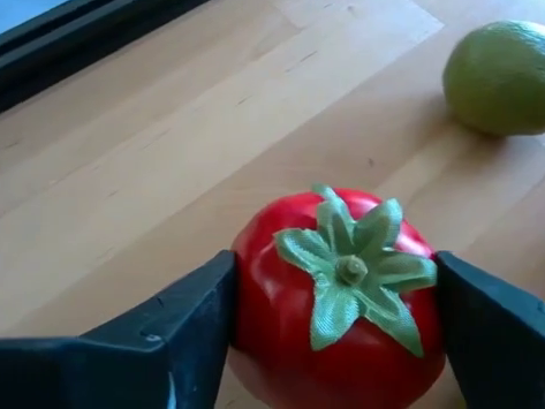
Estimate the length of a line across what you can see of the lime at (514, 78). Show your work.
Real span ≈ 4.7 cm
Edges: (513, 20), (516, 133)
Span in pixels = √((516 - 513)² + (133 - 20)²) = 113 px
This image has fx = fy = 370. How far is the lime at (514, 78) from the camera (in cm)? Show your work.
Distance from the camera = focal length × real span / span in pixels = 370 × 4.7 / 113 = 15.4 cm
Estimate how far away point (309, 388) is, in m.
0.084
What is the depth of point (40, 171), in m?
0.165
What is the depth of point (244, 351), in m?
0.092
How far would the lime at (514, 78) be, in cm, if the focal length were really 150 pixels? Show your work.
Distance from the camera = focal length × real span / span in pixels = 150 × 4.7 / 113 = 6.2 cm
